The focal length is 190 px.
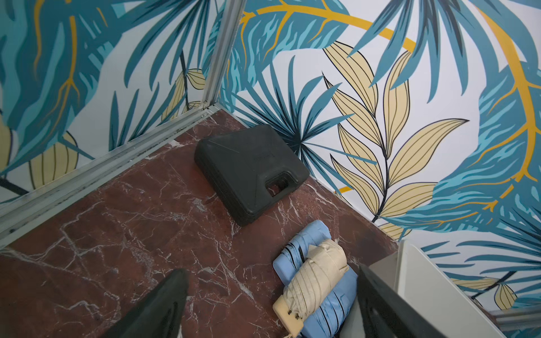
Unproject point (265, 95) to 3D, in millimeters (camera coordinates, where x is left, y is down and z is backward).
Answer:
(13, -201, -563)

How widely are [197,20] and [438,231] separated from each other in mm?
849

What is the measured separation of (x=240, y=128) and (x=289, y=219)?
294 mm

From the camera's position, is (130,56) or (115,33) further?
(130,56)

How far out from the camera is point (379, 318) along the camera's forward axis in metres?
0.077

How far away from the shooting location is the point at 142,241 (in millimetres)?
299

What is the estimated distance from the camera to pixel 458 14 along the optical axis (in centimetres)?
35.4

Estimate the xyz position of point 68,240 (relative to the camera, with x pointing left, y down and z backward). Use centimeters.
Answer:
(27.8, 9.4, -26.1)

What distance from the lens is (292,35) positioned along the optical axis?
463 millimetres

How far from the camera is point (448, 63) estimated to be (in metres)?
0.392

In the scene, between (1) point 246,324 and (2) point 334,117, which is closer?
(1) point 246,324

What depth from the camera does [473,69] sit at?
15.13 inches

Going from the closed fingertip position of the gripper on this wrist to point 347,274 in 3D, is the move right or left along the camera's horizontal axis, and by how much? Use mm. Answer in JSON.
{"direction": "right", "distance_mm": 162}

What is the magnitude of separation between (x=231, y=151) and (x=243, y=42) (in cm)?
30.1

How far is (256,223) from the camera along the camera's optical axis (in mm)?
415

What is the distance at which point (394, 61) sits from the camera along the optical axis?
1.380 feet

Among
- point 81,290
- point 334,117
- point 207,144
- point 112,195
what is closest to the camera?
point 81,290

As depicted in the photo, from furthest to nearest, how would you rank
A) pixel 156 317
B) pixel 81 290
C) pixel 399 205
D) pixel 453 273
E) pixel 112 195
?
pixel 453 273, pixel 399 205, pixel 112 195, pixel 81 290, pixel 156 317

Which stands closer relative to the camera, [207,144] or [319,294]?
[319,294]

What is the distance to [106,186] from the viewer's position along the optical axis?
32.2 cm

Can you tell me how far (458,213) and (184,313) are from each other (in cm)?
71.4

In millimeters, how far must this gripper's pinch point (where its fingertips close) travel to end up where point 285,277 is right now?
293

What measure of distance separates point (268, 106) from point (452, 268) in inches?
30.99

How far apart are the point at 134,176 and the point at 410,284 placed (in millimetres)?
603

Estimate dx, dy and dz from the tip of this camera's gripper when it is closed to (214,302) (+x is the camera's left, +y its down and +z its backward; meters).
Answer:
(0.087, 0.148, -0.202)

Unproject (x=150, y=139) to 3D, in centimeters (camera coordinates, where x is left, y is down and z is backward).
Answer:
(27.3, -6.0, -43.3)

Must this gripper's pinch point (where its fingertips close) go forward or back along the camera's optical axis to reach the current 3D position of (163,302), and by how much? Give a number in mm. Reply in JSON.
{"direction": "back", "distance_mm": 21}
